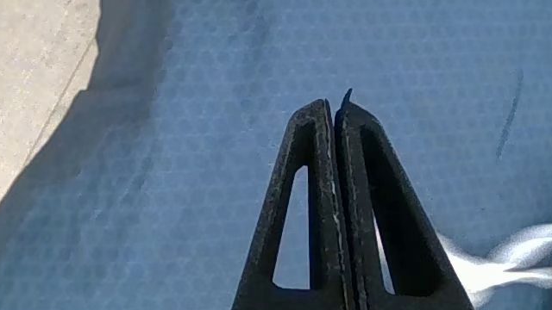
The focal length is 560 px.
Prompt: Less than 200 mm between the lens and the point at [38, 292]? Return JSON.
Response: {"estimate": false}

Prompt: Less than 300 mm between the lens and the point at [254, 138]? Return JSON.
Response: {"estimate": true}

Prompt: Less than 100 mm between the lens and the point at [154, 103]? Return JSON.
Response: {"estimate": false}

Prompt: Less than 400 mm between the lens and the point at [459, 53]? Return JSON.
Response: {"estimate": true}

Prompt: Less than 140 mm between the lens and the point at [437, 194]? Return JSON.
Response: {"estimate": false}

